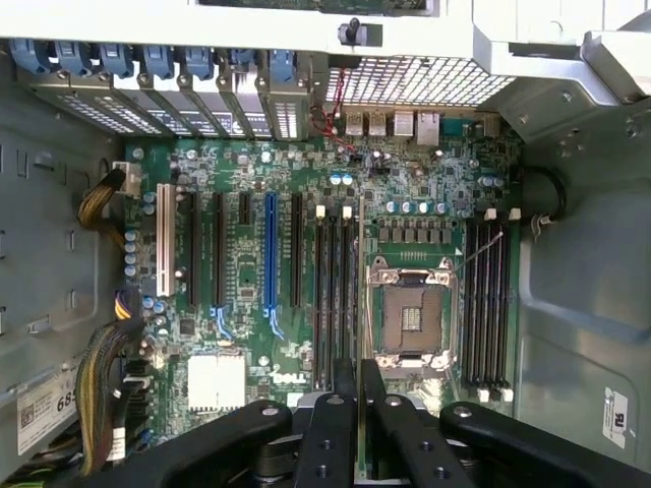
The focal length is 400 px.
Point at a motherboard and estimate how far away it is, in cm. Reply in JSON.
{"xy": [281, 258], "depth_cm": 32.3}
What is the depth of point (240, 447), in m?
0.089
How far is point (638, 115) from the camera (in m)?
0.198
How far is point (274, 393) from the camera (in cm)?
32.7
